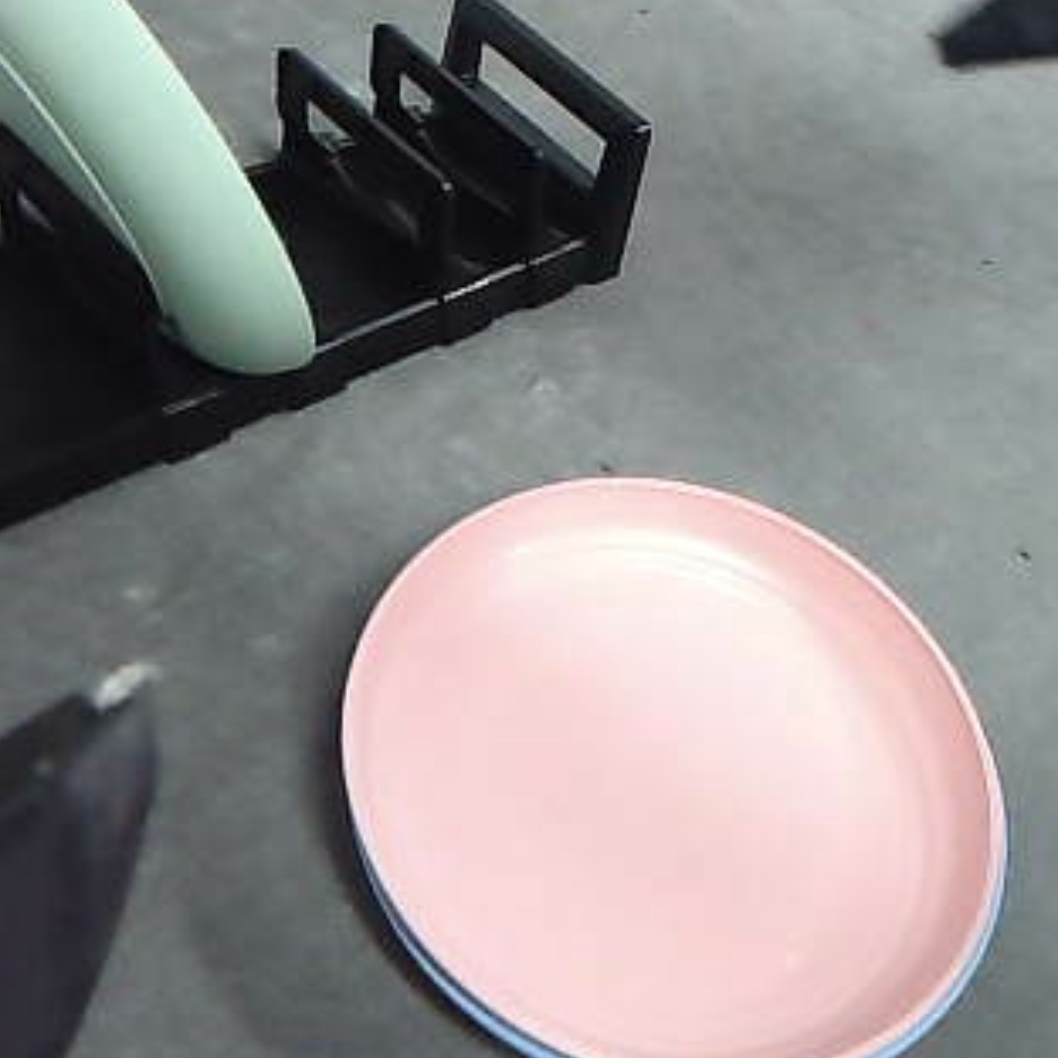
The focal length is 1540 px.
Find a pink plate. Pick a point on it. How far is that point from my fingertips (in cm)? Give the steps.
Where the fingertips would meet: at (716, 708), depth ≈ 12.3 cm
Pink plate: at (673, 791), depth ≈ 48.0 cm
Forward = object depth - fingertip depth = 48.0 - 12.3 = 35.7 cm
Right of the fingertips ≈ -1.1 cm
Down from the fingertips ≈ 11.2 cm
Straight-line distance = sqrt(forward^2 + right^2 + down^2) = sqrt(35.7^2 + (-1.1)^2 + 11.2^2) = 37.4 cm
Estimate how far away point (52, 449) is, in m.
0.507
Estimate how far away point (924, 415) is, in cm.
65.2
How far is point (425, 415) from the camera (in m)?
0.586
